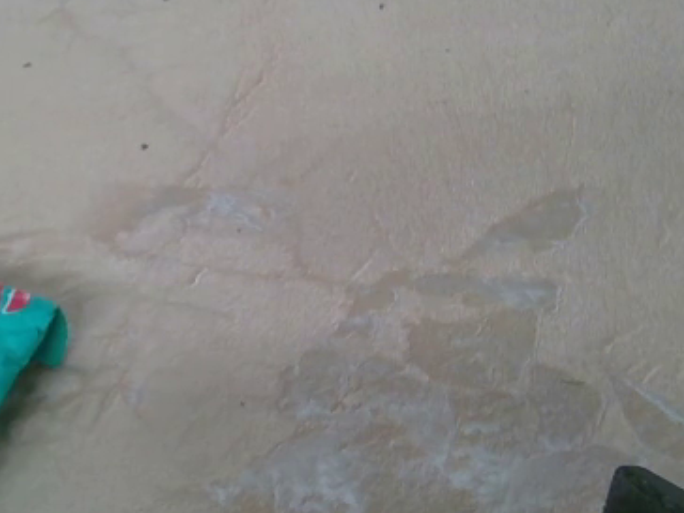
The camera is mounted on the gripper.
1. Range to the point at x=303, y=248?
7.5 inches
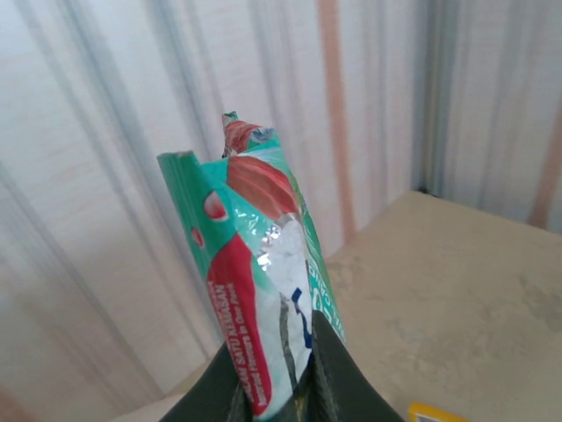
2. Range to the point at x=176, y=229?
18.6 inches
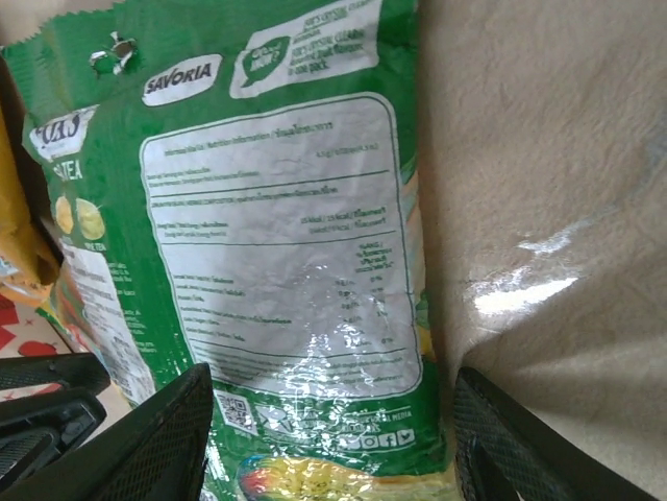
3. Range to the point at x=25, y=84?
5.0 inches
